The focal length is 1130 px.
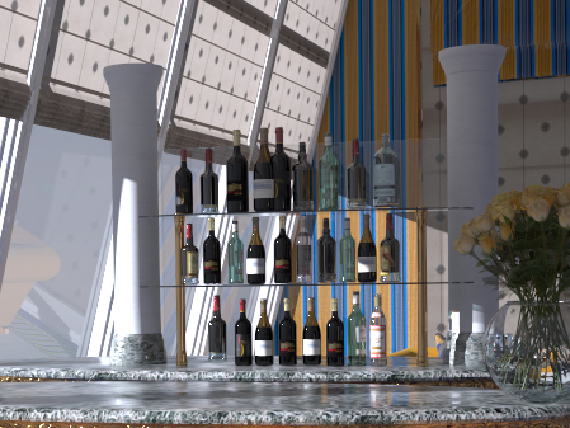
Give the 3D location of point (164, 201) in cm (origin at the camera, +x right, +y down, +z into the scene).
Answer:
(-46, -5, 427)

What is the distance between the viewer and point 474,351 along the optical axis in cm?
404

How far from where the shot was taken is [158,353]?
422 centimetres

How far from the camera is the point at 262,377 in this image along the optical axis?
3.85m

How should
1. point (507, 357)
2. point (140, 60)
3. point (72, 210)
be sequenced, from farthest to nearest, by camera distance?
1. point (72, 210)
2. point (140, 60)
3. point (507, 357)

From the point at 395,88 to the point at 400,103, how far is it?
0.13 meters

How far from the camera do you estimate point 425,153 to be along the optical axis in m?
4.15

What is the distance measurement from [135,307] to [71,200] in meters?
25.0

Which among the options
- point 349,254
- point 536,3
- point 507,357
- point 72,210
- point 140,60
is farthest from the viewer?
point 72,210

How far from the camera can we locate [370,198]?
4.17 meters

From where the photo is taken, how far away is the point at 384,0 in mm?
9537

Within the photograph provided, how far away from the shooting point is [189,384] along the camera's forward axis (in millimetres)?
3450

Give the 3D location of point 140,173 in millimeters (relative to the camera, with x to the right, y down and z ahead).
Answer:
(-545, -152, 4235)

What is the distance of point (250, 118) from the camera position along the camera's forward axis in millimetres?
8210

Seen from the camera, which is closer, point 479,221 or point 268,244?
point 479,221

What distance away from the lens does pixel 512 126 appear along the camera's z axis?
30.1ft

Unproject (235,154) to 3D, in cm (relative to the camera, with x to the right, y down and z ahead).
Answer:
(-18, -21, 412)

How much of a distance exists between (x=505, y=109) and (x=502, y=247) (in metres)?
6.30

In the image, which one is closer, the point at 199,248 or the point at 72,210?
the point at 199,248

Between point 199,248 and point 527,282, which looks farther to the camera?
point 199,248

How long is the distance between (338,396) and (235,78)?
16.2 feet

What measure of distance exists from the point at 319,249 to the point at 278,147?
1.88 ft

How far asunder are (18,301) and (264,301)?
80.8 ft
